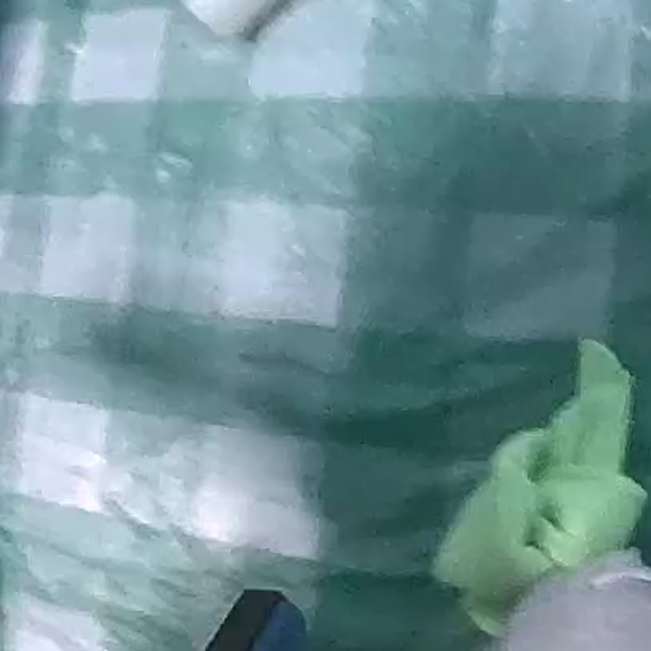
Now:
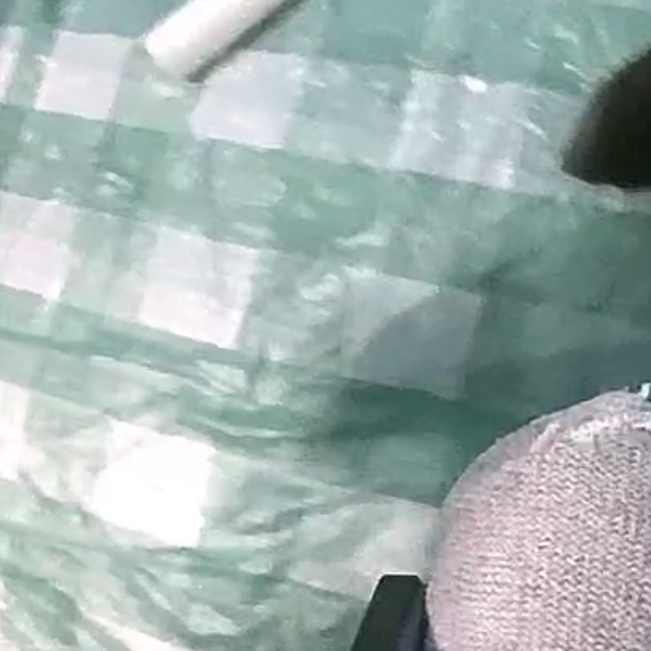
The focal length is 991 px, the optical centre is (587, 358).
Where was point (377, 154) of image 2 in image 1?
[470, 83]
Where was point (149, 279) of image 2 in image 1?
[227, 264]
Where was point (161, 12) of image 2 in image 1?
out of view
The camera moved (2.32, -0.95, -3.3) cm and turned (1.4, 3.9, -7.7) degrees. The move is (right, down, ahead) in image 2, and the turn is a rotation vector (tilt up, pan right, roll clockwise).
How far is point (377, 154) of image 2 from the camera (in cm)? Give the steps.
Match in image 1: (470, 83)
Lens distortion: too large to triangulate
Estimated depth ≈ 27.5 cm
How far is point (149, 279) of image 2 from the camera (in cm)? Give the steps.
Match in image 1: (227, 264)
Lens distortion: too large to triangulate
Estimated depth ≈ 28.0 cm
